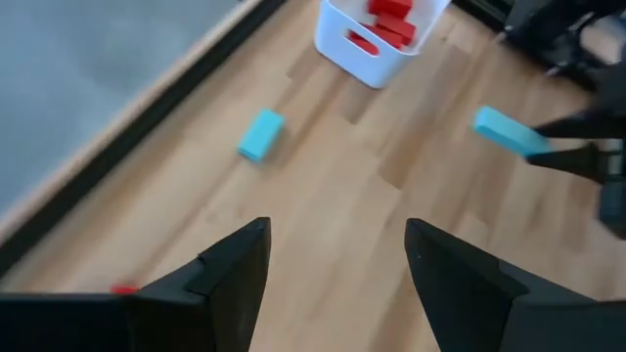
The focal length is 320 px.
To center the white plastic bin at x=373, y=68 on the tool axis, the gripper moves 6.4 cm right and 5.0 cm up.
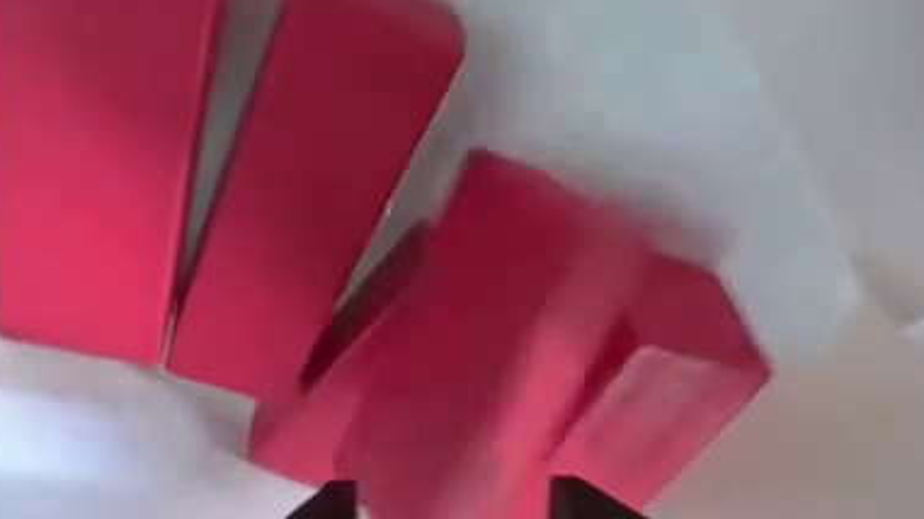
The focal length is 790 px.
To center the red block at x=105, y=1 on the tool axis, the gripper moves 4.7 cm left and 6.5 cm up.
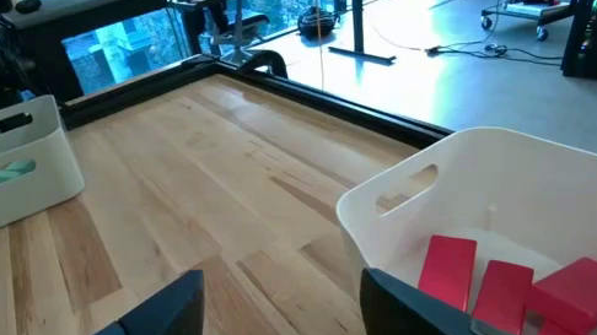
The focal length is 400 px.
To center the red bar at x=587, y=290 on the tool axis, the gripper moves 17.3 cm right and 5.8 cm down.
